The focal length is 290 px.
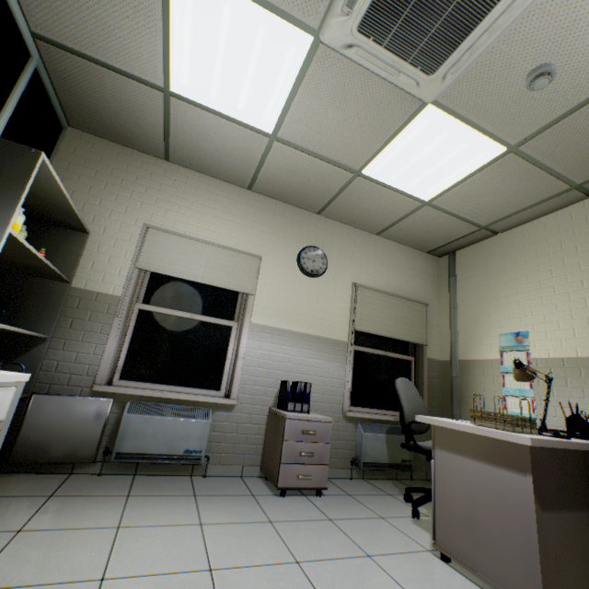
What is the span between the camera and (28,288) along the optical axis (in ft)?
8.41

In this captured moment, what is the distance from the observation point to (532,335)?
3387mm

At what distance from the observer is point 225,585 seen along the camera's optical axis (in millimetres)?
1444

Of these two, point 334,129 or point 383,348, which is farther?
point 383,348

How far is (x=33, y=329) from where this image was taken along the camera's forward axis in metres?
2.51

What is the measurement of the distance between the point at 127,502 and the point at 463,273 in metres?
4.77

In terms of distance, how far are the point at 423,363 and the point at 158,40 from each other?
15.1ft

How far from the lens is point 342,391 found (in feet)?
12.2

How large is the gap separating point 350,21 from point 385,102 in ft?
2.31

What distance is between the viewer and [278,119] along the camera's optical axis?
2.74 metres

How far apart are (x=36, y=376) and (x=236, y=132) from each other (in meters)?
2.83

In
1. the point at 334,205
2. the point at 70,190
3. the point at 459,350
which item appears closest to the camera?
the point at 70,190

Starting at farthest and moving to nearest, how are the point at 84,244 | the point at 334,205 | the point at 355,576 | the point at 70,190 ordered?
the point at 334,205 > the point at 70,190 > the point at 84,244 > the point at 355,576

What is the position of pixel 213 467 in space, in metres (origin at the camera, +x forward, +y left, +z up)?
(2.97, 0.81, -1.74)

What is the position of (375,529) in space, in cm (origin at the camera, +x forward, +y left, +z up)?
(226, -62, -180)

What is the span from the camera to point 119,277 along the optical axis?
9.95ft

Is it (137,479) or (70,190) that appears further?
(70,190)

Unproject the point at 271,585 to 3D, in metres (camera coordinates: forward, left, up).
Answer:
(1.49, 0.11, -1.47)

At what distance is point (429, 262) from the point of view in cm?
483

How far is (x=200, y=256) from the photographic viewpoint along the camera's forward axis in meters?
3.35

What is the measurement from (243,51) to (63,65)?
1.60 meters

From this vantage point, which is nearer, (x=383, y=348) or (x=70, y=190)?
(x=70, y=190)

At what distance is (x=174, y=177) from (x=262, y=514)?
3523 mm
